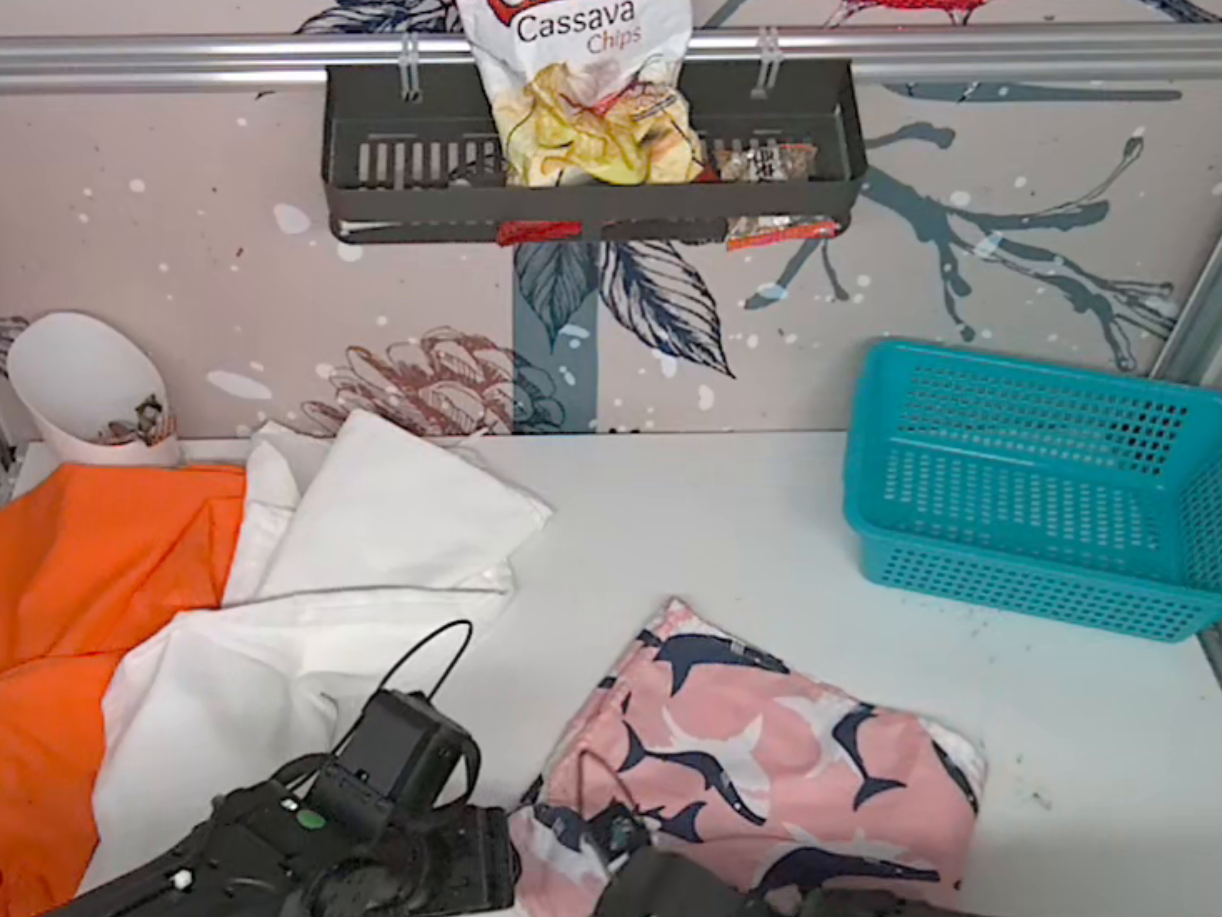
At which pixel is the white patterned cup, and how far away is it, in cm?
(94, 397), 112.3 cm
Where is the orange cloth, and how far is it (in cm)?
(22, 619), 107.5 cm
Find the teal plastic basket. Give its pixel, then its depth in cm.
(1114, 499), 117.9 cm
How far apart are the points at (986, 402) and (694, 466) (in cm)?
28.9
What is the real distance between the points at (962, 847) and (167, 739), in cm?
62.8
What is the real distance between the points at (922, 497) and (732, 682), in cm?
30.8
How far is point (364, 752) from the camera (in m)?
0.687
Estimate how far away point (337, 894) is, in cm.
62.9
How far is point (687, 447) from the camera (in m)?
1.249
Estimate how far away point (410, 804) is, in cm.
70.1
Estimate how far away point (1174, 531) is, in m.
1.148
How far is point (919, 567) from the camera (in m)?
1.062
